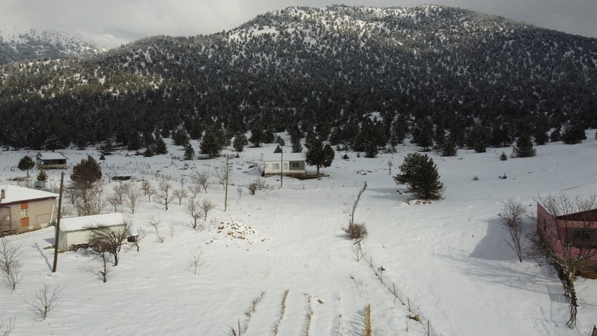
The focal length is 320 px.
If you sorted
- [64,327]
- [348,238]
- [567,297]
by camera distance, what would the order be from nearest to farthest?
[64,327]
[567,297]
[348,238]

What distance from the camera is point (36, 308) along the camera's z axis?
14.6 m

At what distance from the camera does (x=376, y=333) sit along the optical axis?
13.8m

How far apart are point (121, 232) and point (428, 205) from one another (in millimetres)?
28147

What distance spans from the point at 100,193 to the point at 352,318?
32331mm

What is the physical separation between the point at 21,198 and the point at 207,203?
49.7 feet

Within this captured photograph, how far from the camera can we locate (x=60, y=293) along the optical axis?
16375mm

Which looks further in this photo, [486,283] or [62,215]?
[62,215]

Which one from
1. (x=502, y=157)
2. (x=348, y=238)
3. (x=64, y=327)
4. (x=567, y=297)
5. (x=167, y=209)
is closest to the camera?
(x=64, y=327)

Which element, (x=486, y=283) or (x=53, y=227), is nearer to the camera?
(x=486, y=283)

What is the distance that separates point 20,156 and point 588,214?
335 feet

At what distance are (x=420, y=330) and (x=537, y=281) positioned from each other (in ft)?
27.6

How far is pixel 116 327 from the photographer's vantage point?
44.5 ft

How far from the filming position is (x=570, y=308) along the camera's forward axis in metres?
14.6

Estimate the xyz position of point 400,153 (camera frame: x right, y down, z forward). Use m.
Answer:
(23.98, -3.46, 76.00)

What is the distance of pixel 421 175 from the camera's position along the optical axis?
1378 inches

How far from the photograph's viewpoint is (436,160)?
64.5m

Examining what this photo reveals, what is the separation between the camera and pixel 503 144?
78.9 m

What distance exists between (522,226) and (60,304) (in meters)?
28.6

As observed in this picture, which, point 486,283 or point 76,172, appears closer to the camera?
point 486,283

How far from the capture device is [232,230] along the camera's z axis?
94.4ft

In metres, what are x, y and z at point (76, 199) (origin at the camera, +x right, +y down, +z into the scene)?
(-23.66, 3.38, 34.59)

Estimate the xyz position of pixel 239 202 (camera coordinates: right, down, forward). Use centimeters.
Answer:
(-715, 419, 3947)
